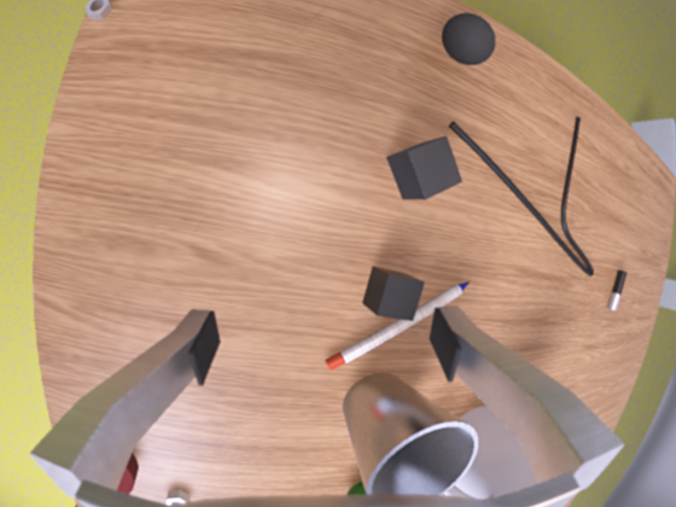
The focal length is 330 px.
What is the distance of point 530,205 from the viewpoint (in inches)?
9.51

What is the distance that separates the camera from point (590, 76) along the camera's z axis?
1.109 m

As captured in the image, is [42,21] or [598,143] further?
[42,21]

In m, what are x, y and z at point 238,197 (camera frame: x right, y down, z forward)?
(-0.058, -0.032, 0.184)

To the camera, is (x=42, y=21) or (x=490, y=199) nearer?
(x=490, y=199)

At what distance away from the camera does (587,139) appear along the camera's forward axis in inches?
10.46

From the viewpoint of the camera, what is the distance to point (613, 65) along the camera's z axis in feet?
3.850

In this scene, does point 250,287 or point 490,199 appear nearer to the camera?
point 250,287

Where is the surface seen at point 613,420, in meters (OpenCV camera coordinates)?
(0.512, 0.315, 0.410)

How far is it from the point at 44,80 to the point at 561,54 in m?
1.900

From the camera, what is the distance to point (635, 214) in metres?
0.318

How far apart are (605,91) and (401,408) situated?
1.883 metres

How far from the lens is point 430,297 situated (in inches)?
9.10

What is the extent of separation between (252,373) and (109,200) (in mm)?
141

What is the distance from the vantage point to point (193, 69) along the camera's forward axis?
6.41 inches

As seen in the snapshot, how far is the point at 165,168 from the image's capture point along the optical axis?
0.169 m

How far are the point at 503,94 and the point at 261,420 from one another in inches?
12.26
